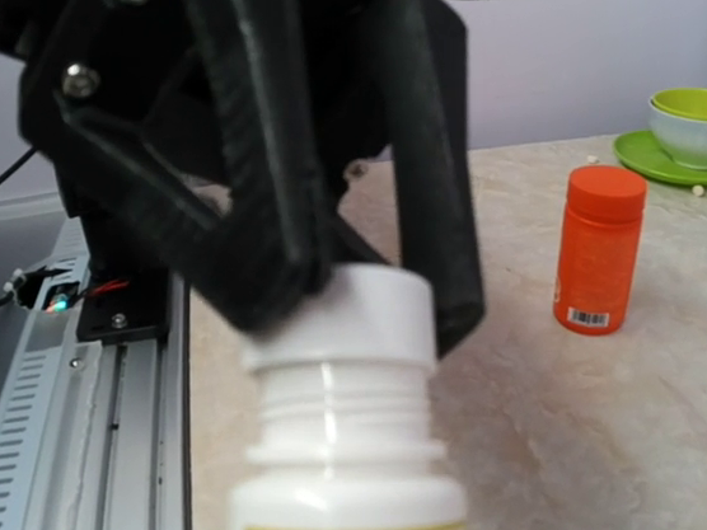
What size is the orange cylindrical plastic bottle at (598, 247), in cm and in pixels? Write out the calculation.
Real size ≈ 11.4 cm
Endpoints: (587, 333), (610, 167)
Size in the image = √((610 - 587)² + (333 - 167)²) = 168 px
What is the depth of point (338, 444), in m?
0.076
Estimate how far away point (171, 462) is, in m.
0.358
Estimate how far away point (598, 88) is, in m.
0.791
